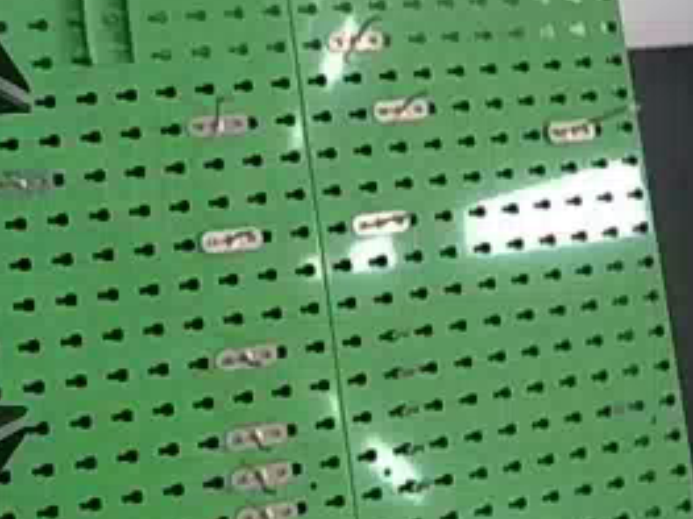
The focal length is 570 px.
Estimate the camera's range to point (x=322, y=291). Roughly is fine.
Looks like 83 cm.
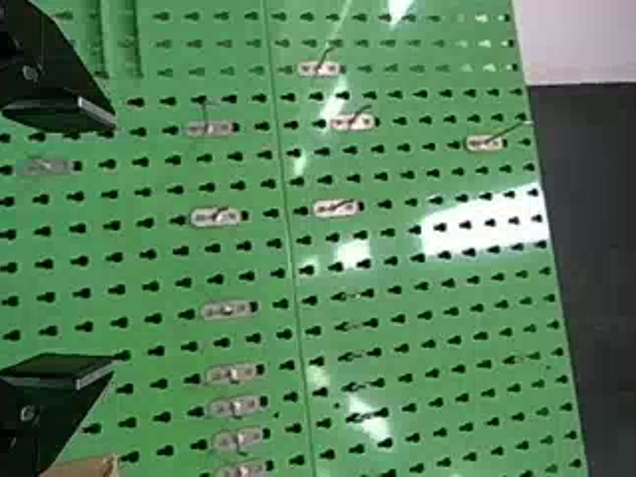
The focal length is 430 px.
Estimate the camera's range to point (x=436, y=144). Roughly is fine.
Looks like 88 cm.
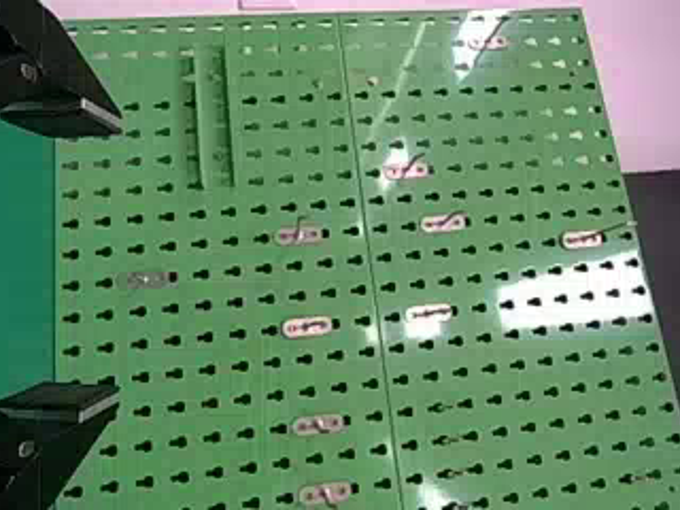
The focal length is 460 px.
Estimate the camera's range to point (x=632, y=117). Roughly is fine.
Looks like 112 cm.
